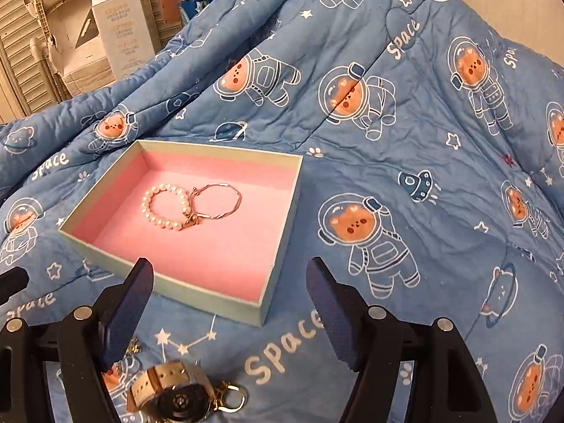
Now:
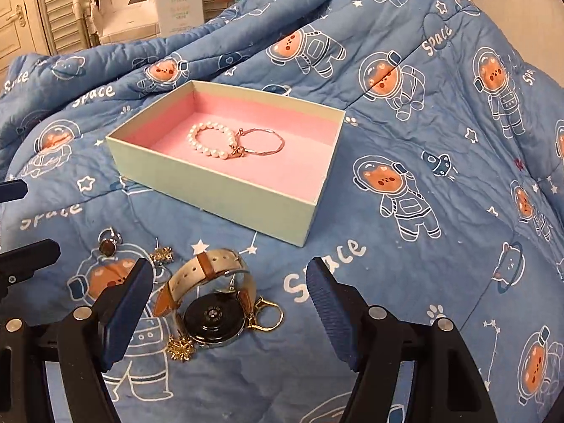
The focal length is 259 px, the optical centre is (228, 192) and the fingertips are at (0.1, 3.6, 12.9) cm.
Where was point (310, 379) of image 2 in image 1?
out of view
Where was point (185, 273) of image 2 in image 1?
[141, 384]
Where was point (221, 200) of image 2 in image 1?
[174, 292]
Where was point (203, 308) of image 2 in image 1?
[171, 396]
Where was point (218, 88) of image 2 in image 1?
[166, 145]
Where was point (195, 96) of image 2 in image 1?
[145, 156]
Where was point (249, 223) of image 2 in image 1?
[205, 309]
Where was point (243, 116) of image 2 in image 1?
[196, 171]
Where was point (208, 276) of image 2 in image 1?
[157, 391]
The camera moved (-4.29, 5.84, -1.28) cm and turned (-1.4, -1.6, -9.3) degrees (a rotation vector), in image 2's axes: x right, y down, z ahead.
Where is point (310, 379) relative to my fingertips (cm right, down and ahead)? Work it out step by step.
In image 1: out of view, so can't triangulate
Estimated depth ≈ 12.1 cm
Right of the camera ≈ 5.0 cm
Down from the camera ≈ 11.4 cm
Offset = (right, down, depth) - fingertips = (5.0, 11.4, 12.1) - (0.1, 3.6, 12.9) = (4.9, 7.8, -0.8) cm
If I closed now, would that point be between the fingertips? no
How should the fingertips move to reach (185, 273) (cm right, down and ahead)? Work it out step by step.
In image 1: (141, 384)
Lens distortion: too large to triangulate
Estimated depth ≈ 13.2 cm
Right of the camera ≈ -2.3 cm
Down from the camera ≈ 4.3 cm
Offset = (right, down, depth) - fingertips = (-2.3, 4.3, 13.2) - (0.1, 3.6, 12.9) = (-2.4, 0.7, 0.3) cm
If I closed now, would that point be between the fingertips? maybe
